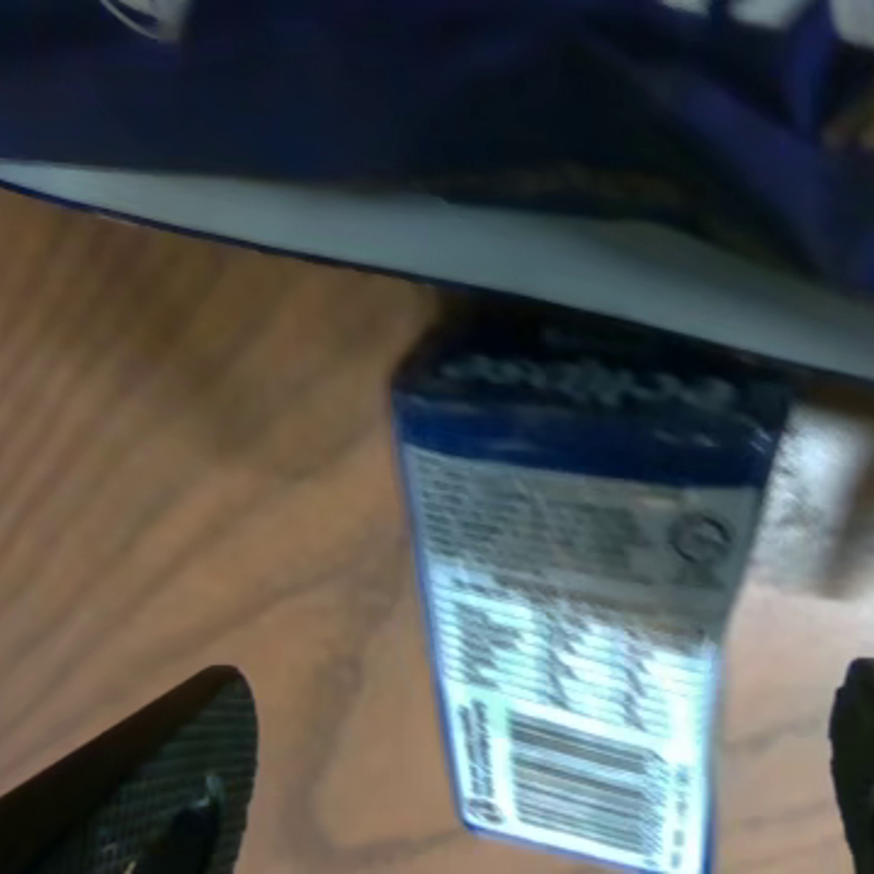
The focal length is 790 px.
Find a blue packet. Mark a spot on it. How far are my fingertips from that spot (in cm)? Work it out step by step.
Where the fingertips would meet: pixel (537, 723), depth ≈ 9.5 cm
Blue packet: pixel (586, 435), depth ≈ 7.2 cm
Forward = object depth − fingertip depth = 7.2 − 9.5 = -2.3 cm
Right of the fingertips ≈ 0.4 cm
Down from the fingertips ≈ -3.5 cm
Straight-line distance = √(forward² + right² + down²) = √((-2.3)² + 0.4² + (-3.5)²) = 4.2 cm
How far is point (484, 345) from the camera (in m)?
0.081
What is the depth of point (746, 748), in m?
0.126
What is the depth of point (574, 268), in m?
0.075
